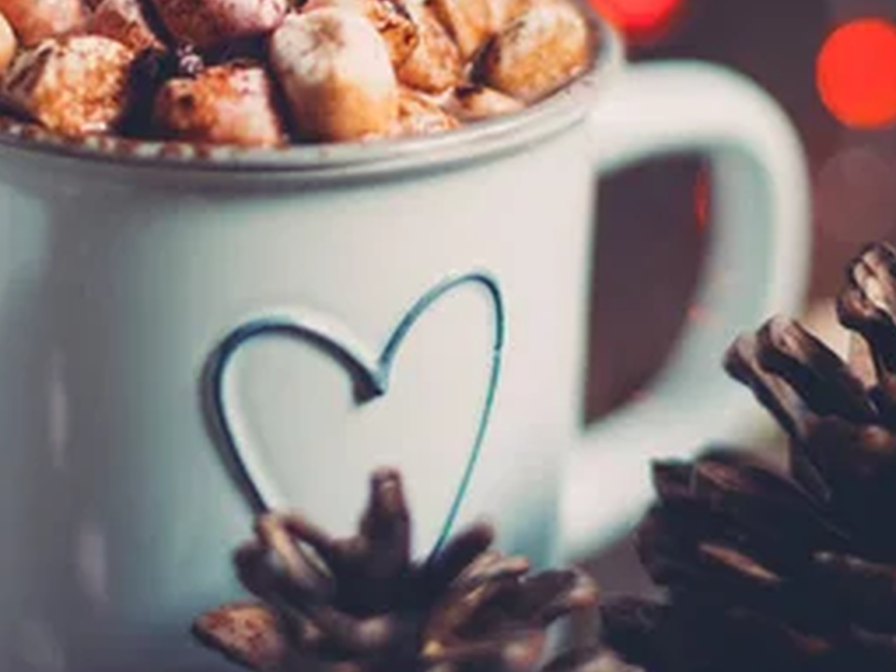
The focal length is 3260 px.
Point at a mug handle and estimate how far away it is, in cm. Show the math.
Position in the image: (726, 278)
Edges: (603, 547), (736, 75)
Size in pixels = √((736 - 603)² + (547 - 75)²) = 490 px
Actual size ≈ 6.0 cm
Distance = focal length × actual size / size in pixels = 3260 × 6.0 / 490 = 39.9 cm
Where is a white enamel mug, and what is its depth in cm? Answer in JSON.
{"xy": [257, 372], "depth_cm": 35.0}
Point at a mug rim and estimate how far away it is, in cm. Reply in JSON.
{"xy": [243, 159], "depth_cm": 34.0}
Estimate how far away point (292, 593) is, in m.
0.34
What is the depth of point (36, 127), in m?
0.35
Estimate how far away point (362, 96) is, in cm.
34.4
